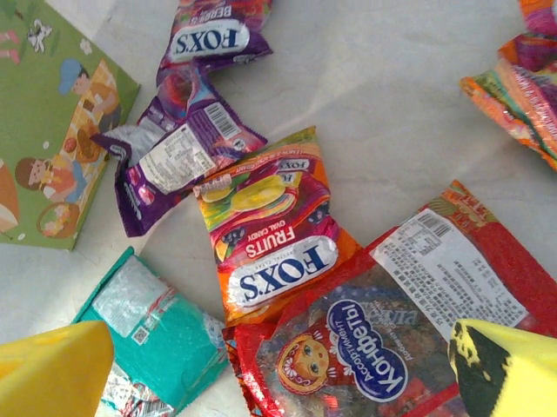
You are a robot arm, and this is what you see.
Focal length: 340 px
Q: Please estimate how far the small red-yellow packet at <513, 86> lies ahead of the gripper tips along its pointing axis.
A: Approx. 19.2 centimeters.
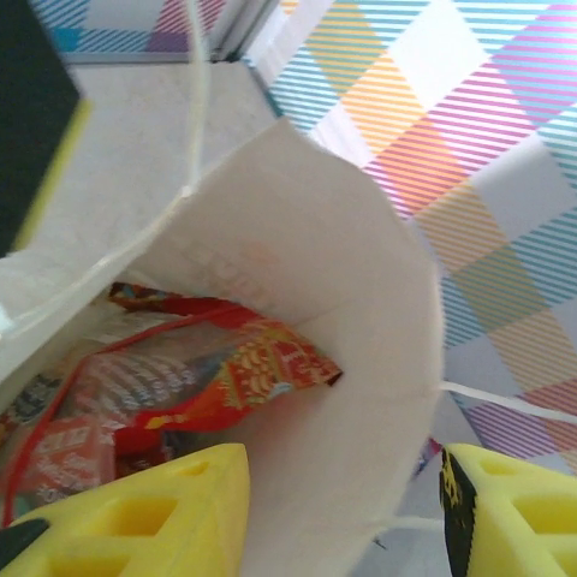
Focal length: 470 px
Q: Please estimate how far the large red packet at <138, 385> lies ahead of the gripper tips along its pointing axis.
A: Approx. 13.4 centimeters.
